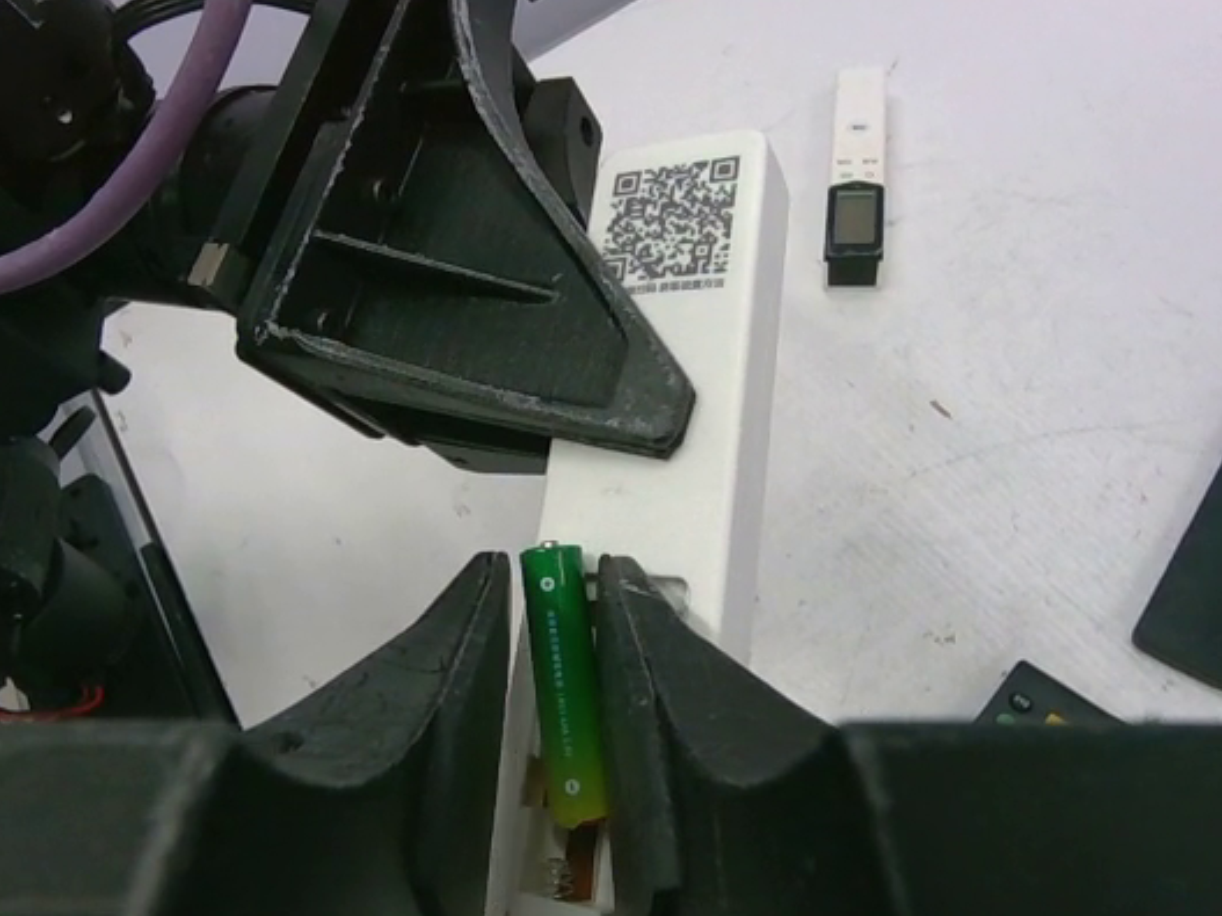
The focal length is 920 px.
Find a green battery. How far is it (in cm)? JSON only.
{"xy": [564, 673], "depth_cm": 13.6}
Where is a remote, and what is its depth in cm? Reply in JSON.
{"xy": [1213, 606], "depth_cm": 34.1}
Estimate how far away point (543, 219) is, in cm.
17.1
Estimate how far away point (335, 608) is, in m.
0.435
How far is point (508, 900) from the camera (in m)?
0.140
